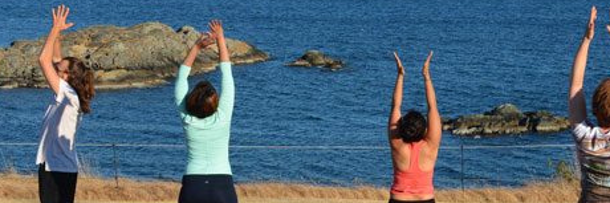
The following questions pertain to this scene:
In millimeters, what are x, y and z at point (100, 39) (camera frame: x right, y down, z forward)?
(-13805, -4198, 72312)

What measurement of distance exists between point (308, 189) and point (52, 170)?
12969mm

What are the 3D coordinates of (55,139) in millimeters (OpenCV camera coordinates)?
(-2202, 339, 9458)

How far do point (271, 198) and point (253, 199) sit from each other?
58 centimetres

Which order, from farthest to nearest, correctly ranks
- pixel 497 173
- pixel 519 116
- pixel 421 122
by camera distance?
pixel 519 116 > pixel 497 173 > pixel 421 122

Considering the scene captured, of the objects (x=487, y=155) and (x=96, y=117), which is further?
(x=96, y=117)

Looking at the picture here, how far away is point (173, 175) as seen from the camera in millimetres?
40388

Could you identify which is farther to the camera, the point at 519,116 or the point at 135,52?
the point at 135,52

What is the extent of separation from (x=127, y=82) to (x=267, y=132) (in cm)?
1863

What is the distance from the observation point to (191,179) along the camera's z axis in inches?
334

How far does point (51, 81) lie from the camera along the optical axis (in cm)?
926

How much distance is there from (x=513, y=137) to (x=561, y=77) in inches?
813

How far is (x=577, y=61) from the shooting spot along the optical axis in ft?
23.9

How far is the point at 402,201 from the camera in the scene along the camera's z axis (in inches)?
335

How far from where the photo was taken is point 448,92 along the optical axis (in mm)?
60160

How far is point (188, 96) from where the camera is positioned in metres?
8.55

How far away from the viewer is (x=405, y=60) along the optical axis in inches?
3089

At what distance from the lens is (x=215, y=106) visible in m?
8.47

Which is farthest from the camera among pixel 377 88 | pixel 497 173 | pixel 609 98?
pixel 377 88

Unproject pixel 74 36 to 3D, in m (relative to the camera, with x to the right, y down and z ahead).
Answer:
(-15.76, -4.45, 73.53)

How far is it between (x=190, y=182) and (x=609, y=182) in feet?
10.9

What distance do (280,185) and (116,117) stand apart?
1308 inches

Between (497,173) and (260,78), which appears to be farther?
(260,78)
